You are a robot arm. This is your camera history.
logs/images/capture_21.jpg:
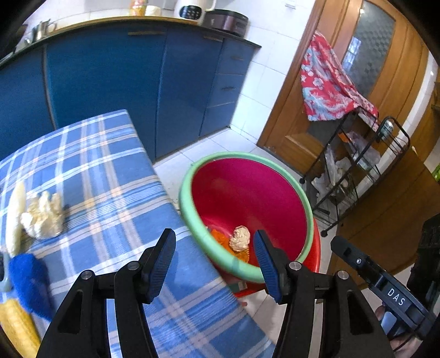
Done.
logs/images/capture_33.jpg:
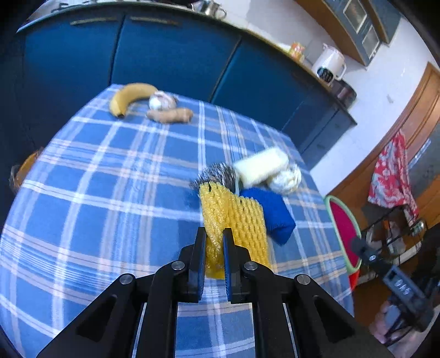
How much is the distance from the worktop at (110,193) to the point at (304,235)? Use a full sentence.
The distance of the worktop at (110,193) from the point at (304,235) is about 288 mm.

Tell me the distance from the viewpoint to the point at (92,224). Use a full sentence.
The photo places the point at (92,224) at a depth of 137 mm.

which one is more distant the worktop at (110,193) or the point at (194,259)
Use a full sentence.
Of the worktop at (110,193) and the point at (194,259), the one farther from the camera is the worktop at (110,193).

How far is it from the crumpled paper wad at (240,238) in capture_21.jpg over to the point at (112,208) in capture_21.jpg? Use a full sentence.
The segment joining the crumpled paper wad at (240,238) in capture_21.jpg and the point at (112,208) in capture_21.jpg has a length of 324 mm.

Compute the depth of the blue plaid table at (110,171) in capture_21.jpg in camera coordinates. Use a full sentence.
Measured from the camera, the blue plaid table at (110,171) in capture_21.jpg is 203 mm away.

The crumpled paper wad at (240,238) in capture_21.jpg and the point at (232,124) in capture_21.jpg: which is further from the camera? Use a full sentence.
Between the crumpled paper wad at (240,238) in capture_21.jpg and the point at (232,124) in capture_21.jpg, the more distant from the lens is the point at (232,124) in capture_21.jpg.

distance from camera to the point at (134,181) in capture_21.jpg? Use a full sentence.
From the look of it, the point at (134,181) in capture_21.jpg is 204 mm from the camera.

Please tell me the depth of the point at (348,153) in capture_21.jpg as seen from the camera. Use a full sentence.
The distance from the camera to the point at (348,153) in capture_21.jpg comes out to 641 mm.

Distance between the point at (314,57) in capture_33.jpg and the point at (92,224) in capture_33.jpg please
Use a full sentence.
The estimated distance from the point at (92,224) in capture_33.jpg to the point at (314,57) in capture_33.jpg is 1637 mm.

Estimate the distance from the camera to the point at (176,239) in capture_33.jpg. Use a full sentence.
From where the picture was taken, the point at (176,239) in capture_33.jpg is about 169 mm away.

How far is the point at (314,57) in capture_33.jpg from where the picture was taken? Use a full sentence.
The camera depth at the point at (314,57) in capture_33.jpg is 902 mm.

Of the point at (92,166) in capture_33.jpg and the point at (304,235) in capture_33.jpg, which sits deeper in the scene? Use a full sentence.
Depth comparison of the point at (92,166) in capture_33.jpg and the point at (304,235) in capture_33.jpg: the farther is the point at (304,235) in capture_33.jpg.

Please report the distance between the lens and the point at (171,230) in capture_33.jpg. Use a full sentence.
The point at (171,230) in capture_33.jpg appears at a camera distance of 173 mm.

